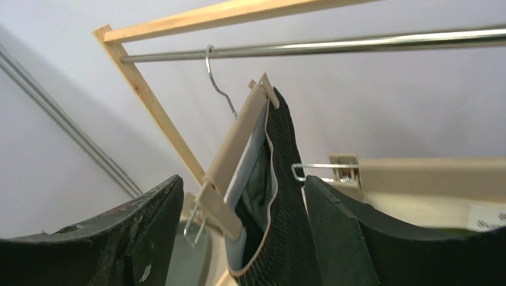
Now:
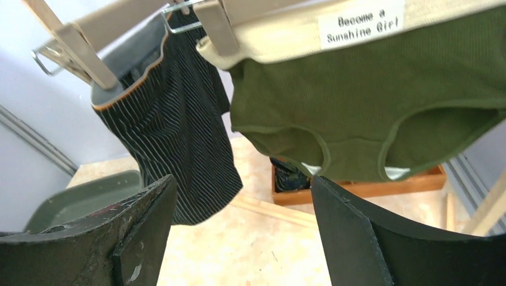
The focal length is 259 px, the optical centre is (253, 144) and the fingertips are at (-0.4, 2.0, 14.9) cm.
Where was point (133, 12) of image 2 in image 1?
[243, 135]
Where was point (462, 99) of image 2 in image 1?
out of view
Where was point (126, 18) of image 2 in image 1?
[240, 145]
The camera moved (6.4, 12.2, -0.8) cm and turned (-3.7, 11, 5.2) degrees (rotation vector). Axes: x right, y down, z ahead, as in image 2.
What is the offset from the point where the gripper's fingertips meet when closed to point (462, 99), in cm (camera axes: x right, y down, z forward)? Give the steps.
Same point in image 1: out of view, so can't triangulate
Estimated depth ≈ 20.2 cm
Right of the camera ≈ 16.6 cm
Down from the camera ≈ -3.6 cm
Offset = (right, down, depth) - fingertips = (16.6, -3.6, 20.2) - (-0.4, 2.0, 14.9) = (17.0, -5.6, 5.3) cm
Is that point where the fingertips would close? no
